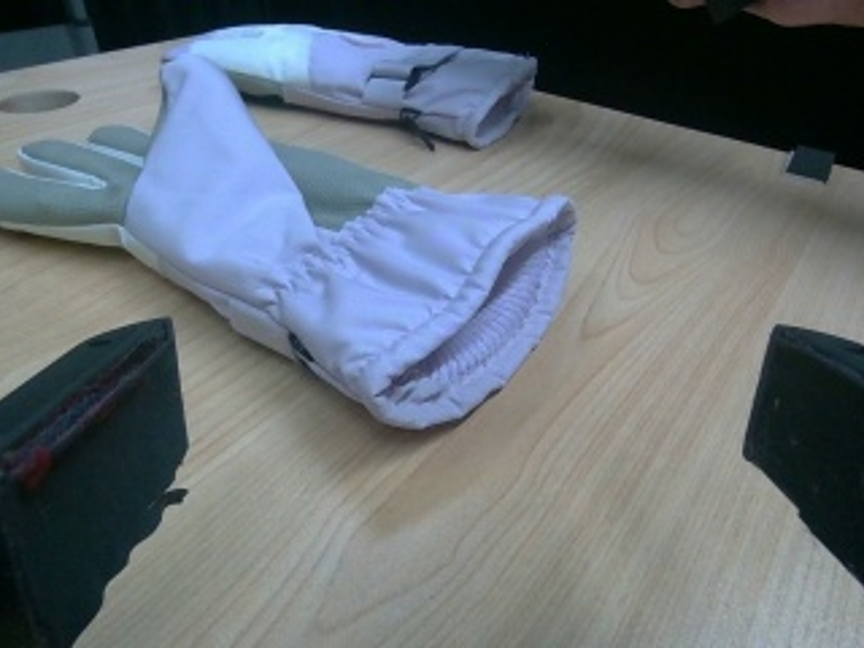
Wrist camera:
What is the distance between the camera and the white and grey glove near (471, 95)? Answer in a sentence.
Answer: The white and grey glove near (471, 95) sits about 12.9 inches away.
